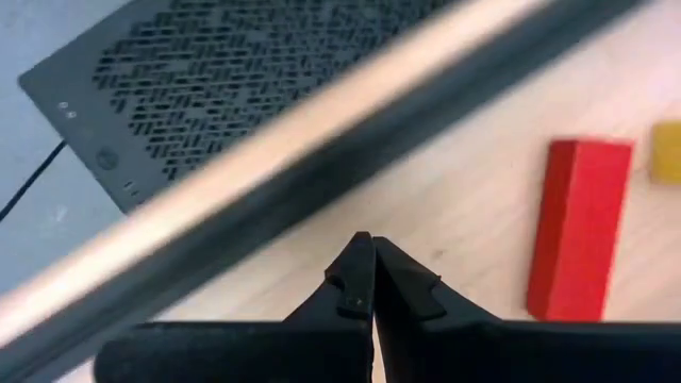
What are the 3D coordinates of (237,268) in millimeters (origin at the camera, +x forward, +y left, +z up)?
(136, 42, -29)

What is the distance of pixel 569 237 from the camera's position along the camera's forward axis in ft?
0.439

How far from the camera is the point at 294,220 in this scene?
0.132 m

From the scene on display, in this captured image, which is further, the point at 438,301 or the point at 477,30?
the point at 477,30

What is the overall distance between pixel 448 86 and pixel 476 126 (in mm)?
23

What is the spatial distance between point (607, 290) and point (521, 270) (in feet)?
0.103

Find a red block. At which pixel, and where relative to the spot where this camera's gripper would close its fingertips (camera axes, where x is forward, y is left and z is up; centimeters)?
(577,230), offset (2.4, -8.1, 0.5)

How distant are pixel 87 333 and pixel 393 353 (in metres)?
0.113

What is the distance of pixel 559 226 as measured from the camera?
5.32 inches

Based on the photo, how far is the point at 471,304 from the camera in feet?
0.209

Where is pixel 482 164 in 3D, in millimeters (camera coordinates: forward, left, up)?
(138, -56, 13)

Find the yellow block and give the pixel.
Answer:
(667,149)

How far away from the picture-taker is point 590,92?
138 mm

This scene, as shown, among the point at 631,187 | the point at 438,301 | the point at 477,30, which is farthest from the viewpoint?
the point at 631,187

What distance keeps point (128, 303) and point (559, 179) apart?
170 millimetres

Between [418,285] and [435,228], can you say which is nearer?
[418,285]

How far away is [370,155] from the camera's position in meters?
0.127

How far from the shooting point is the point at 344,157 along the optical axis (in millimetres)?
123

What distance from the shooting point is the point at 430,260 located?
14.2 centimetres
